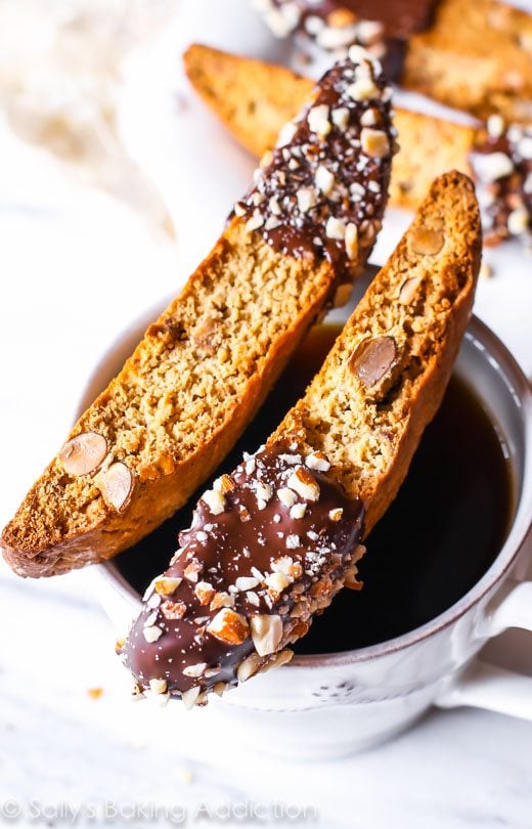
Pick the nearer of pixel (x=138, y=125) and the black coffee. the black coffee
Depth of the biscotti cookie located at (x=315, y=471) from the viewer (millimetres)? 316mm
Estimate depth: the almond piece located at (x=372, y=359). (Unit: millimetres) 330mm
